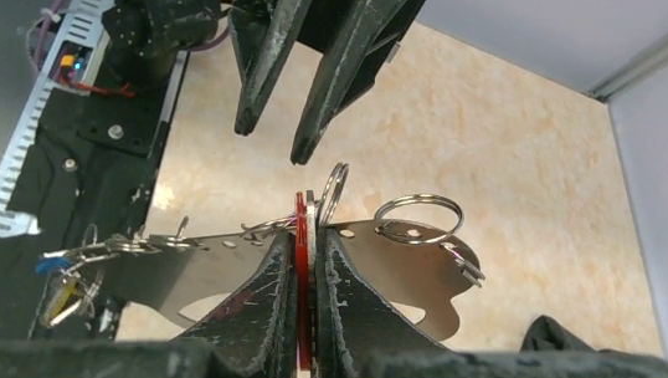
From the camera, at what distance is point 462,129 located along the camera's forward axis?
74.7 cm

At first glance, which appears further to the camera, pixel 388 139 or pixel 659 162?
pixel 659 162

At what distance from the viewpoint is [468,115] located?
2.519 ft

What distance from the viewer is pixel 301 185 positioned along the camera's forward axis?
1.948ft

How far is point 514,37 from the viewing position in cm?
89.1

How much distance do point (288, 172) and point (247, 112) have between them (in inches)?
16.84

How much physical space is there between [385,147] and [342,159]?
0.069m

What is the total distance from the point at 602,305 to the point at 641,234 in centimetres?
17.6

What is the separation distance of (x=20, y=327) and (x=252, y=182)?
9.80 inches

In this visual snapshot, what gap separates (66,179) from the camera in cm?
47.7

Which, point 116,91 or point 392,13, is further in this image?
point 116,91

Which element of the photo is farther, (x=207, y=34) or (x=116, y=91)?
(x=116, y=91)

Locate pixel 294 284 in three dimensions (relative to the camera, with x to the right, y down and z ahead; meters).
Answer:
(-0.008, 0.018, 0.104)

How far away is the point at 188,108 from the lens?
1.875 ft

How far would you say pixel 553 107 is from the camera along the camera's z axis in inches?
34.12

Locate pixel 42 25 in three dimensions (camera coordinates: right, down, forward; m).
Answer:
(-0.293, -0.165, 0.527)

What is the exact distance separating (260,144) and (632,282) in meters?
0.574

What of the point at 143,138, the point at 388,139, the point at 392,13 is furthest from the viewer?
the point at 388,139

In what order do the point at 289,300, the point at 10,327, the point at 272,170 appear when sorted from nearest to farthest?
the point at 289,300, the point at 10,327, the point at 272,170

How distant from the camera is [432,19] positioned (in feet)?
2.782

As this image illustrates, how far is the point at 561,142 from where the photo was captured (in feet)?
2.756

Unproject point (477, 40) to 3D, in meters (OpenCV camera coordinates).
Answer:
(0.242, -0.251, 0.901)

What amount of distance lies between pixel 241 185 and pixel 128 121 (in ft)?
0.424
